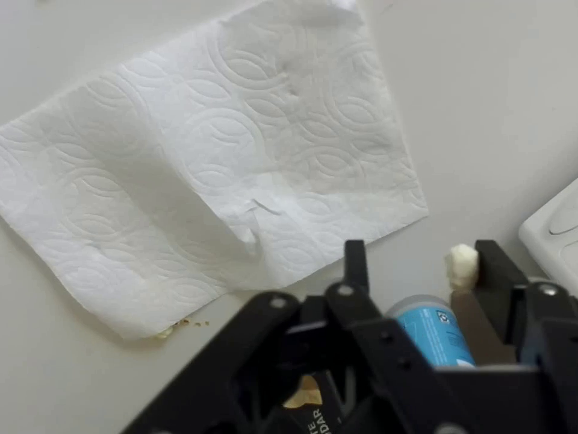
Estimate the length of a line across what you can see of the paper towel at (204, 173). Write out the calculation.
True size ≈ 27.5 cm
Edge pixels: (38, 254), (386, 86)
Size in the image = √((386 − 38)² + (254 − 86)²) = 386 px
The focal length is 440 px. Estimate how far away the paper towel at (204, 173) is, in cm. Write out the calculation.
Distance = focal length × true size ÷ size in the image = 440 × 27.5 ÷ 386 = 31.3 cm
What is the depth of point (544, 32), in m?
0.276
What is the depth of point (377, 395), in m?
0.082
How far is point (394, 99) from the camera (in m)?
0.291
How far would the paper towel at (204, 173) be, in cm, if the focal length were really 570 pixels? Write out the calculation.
Distance = focal length × true size ÷ size in the image = 570 × 27.5 ÷ 386 = 40.6 cm
